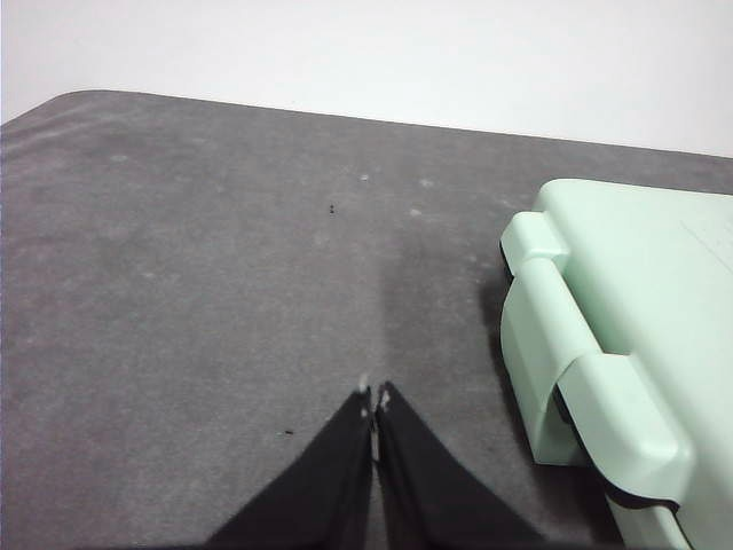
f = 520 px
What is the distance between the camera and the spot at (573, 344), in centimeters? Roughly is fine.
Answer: 22cm
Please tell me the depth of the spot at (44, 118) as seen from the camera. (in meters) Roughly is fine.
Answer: 0.56m
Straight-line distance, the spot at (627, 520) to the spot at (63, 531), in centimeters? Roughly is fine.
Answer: 22cm
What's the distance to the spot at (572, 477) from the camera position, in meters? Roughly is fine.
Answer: 0.25m
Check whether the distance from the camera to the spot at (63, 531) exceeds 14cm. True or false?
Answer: true
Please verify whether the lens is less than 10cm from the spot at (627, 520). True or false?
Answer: false
